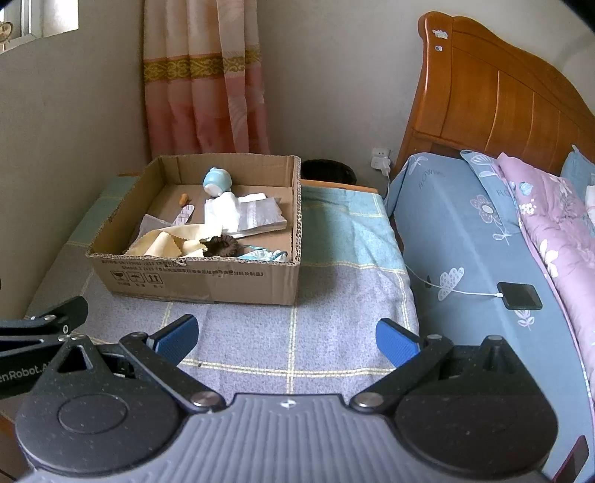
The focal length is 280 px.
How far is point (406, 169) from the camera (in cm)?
100.3
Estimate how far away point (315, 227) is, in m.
0.432
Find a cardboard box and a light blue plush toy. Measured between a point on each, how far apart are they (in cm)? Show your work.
Cardboard box: at (147, 277), depth ~ 29.0 cm
Light blue plush toy: at (218, 180), depth ~ 42.3 cm
Gap in the image plane ~ 15.4 cm
Depth gap = 42.3 - 29.0 = 13.3 cm
Total distance = sqrt(gap in the image plane**2 + depth gap**2) = sqrt(15.4**2 + 13.3**2) = 20.3 cm
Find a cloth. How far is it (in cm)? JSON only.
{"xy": [203, 73], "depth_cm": 58.9}
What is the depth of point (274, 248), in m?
0.371
